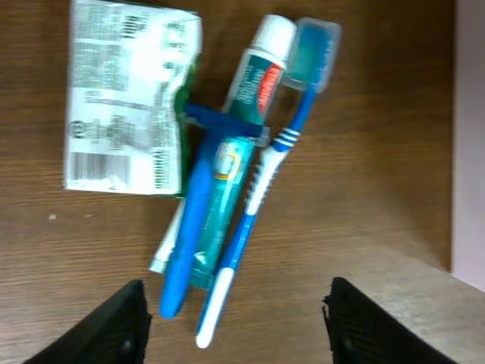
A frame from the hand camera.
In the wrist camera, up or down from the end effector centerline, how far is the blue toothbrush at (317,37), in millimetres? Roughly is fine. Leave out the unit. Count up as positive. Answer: 61
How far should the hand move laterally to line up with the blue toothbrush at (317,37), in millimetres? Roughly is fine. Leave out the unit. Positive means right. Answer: 40
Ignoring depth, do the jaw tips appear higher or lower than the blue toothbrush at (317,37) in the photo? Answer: lower
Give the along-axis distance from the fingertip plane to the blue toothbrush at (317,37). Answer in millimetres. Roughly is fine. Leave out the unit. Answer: 117
